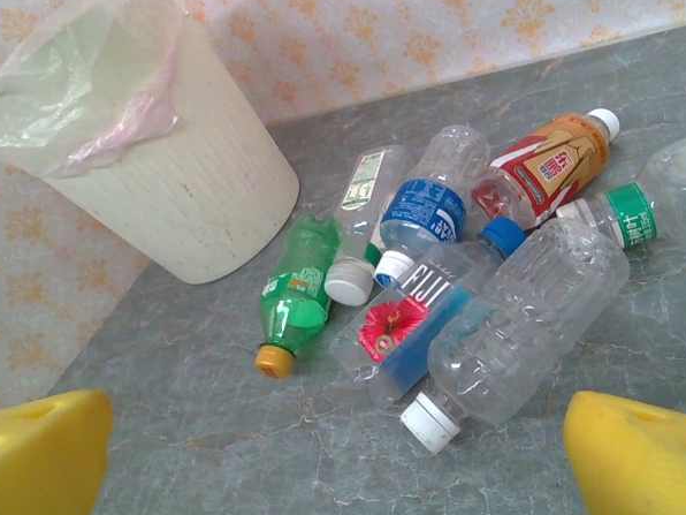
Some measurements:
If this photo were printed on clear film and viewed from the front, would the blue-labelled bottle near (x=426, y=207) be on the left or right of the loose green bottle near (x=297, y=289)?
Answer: right
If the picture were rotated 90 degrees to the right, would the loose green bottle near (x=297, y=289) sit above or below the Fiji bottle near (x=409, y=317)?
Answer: above
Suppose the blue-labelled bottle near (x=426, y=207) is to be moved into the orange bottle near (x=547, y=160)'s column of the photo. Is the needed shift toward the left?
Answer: no
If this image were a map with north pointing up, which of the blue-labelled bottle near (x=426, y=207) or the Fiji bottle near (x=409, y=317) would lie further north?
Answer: the blue-labelled bottle
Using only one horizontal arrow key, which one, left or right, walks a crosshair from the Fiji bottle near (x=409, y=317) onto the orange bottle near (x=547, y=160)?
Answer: right
